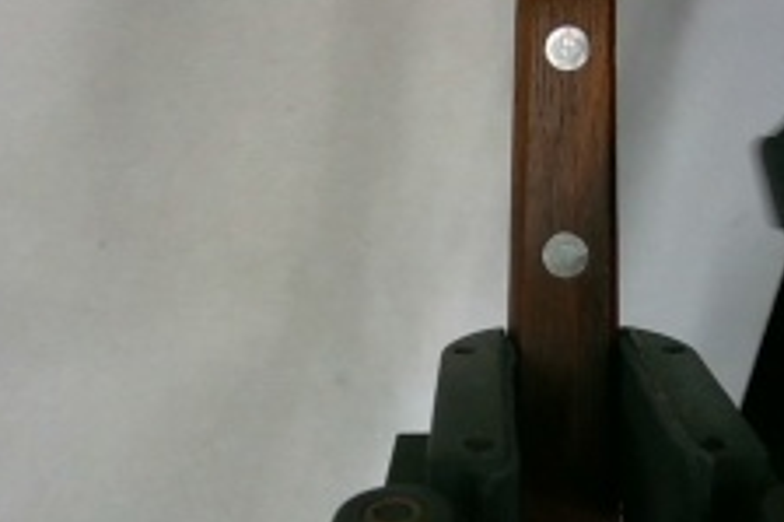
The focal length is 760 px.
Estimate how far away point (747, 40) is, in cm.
17.3
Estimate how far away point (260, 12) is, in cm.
16.0
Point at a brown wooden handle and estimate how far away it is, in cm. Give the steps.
Location: (565, 285)
Edges: (516, 341), (614, 341)
Span in the image = 614 - 516 = 98 px
True span: about 1.1 cm
Depth = focal length * true span / span in the image = 760 * 1.1 / 98 = 8.5 cm
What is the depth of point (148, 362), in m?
0.159
